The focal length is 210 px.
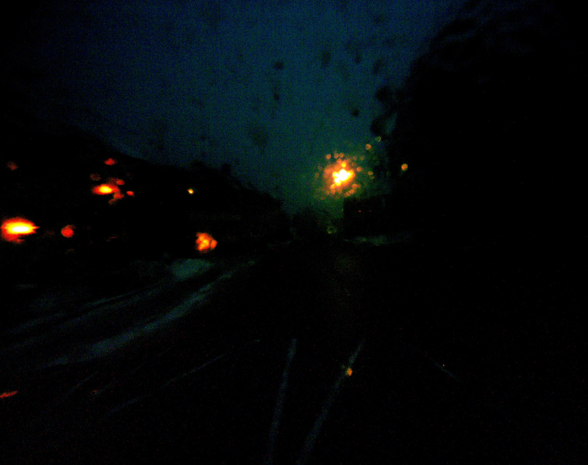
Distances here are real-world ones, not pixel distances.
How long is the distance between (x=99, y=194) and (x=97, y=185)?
27.4 inches

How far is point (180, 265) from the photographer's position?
9.73 m

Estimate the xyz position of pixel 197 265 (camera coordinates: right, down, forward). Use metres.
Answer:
(-4.38, 1.40, 9.30)

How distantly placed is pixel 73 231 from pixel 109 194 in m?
3.39

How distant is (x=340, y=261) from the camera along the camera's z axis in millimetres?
11238

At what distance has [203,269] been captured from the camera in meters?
9.03

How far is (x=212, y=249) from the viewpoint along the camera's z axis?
17379mm

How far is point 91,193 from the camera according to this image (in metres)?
12.0

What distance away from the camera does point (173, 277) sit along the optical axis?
8.14 m

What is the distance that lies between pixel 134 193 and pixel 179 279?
960 cm

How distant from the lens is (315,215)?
2663 inches

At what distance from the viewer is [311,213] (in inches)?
2681

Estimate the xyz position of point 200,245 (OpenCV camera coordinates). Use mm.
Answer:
(-7414, 867, 16229)

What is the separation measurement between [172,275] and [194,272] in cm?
80

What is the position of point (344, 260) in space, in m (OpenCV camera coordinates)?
(2.73, 1.46, 11.49)

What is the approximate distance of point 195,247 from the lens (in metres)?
15.6
